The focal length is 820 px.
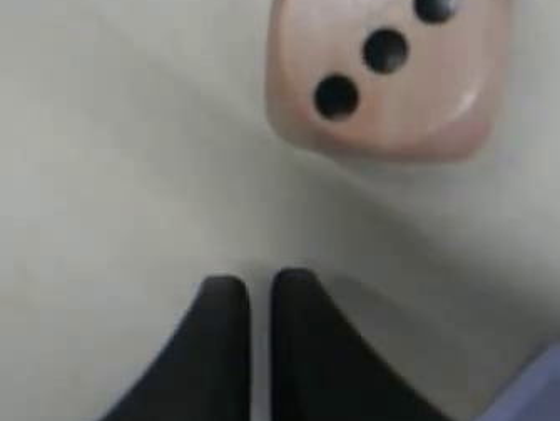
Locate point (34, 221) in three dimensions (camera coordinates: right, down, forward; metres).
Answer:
(-0.043, 0.002, 0.142)

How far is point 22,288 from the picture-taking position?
14.5 cm

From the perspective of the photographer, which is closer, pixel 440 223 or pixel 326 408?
pixel 326 408

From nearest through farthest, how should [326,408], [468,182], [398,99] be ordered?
1. [326,408]
2. [398,99]
3. [468,182]

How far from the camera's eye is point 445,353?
0.445 ft

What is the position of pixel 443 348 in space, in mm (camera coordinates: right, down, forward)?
(26, 22, 135)

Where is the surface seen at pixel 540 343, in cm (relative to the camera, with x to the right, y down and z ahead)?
(4.0, 2.0, 13.3)

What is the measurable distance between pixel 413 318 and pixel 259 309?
0.025 metres

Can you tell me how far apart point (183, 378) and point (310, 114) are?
0.121 ft

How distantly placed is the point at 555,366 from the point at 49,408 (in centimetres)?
8.5

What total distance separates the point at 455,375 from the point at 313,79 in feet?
0.191

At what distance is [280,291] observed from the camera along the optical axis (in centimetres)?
11.1

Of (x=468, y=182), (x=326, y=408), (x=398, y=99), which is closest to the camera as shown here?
(x=326, y=408)

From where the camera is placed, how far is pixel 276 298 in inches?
4.32

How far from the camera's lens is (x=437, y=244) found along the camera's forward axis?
5.24 inches

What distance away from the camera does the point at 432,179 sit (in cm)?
13.2

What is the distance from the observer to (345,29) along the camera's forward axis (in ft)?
0.336

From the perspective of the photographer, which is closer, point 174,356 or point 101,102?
point 174,356

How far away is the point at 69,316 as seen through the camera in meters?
0.144

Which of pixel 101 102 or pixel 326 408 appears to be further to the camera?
pixel 101 102

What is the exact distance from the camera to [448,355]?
13.5cm

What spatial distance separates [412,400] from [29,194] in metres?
0.084
